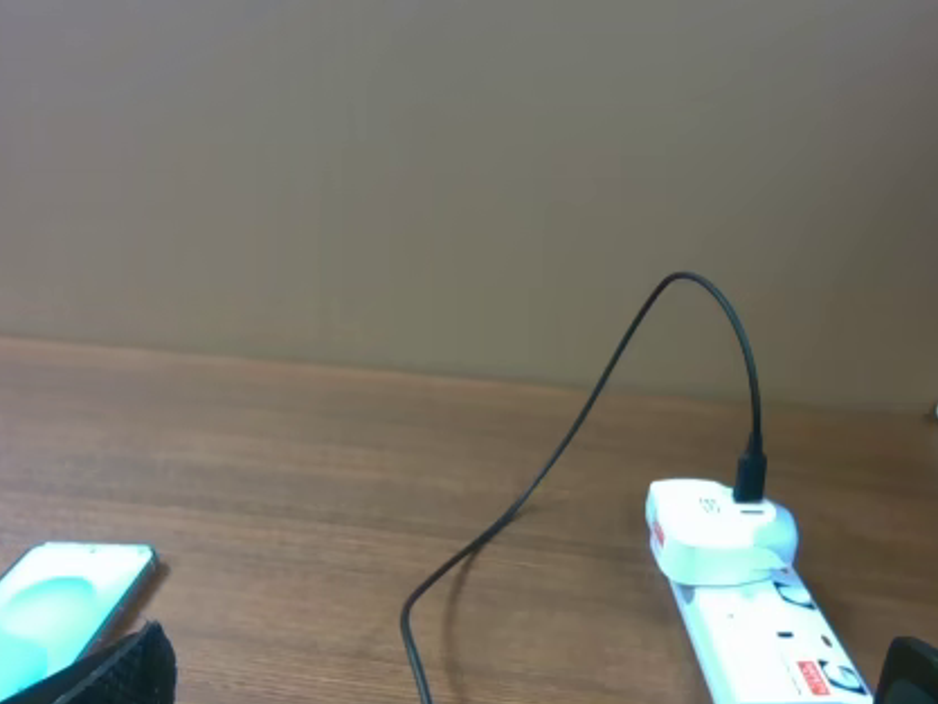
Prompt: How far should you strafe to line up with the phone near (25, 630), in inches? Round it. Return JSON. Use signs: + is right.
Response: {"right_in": -9}

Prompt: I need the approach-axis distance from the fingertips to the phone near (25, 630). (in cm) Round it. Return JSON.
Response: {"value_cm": 19}

